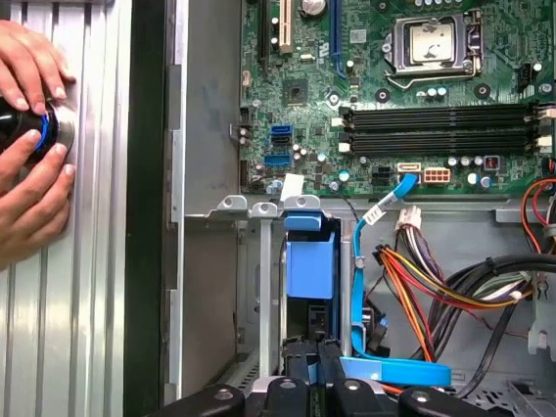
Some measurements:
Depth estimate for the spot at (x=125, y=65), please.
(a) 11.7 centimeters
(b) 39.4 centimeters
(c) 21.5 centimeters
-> b
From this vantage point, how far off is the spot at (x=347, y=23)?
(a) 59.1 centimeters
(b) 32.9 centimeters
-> b
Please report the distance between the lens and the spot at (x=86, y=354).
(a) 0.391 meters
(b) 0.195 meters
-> a
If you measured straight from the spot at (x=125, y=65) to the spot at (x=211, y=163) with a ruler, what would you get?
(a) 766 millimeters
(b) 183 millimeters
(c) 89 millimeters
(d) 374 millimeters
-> b
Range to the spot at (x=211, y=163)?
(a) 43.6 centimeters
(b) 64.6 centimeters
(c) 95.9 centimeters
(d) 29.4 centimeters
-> d
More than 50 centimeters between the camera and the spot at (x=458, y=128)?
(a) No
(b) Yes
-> a
